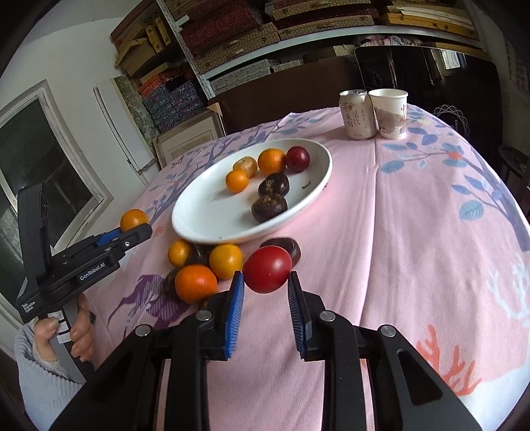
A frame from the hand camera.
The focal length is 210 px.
**Estimate the camera's range to the paper cup at (389, 102). Reply in plain English.**
Depth: 242 millimetres.

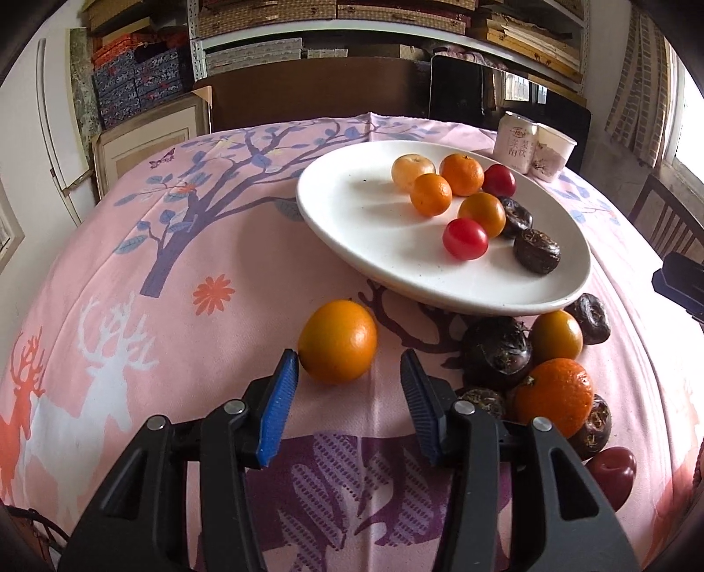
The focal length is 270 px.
**Estimate the camera's range to the paper cup at (553, 149). Reply in plain English.**
Depth: 276 millimetres.

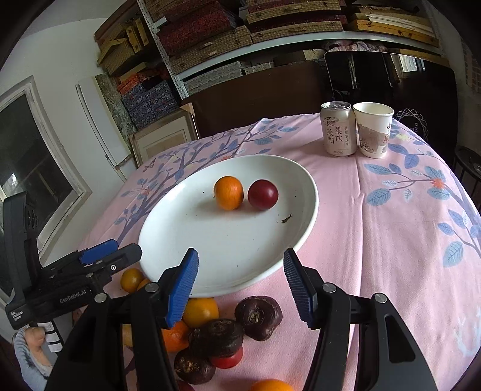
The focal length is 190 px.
**Estimate the camera's range to the paper cup at (373, 117). Reply in plain English.**
Depth: 201 millimetres.

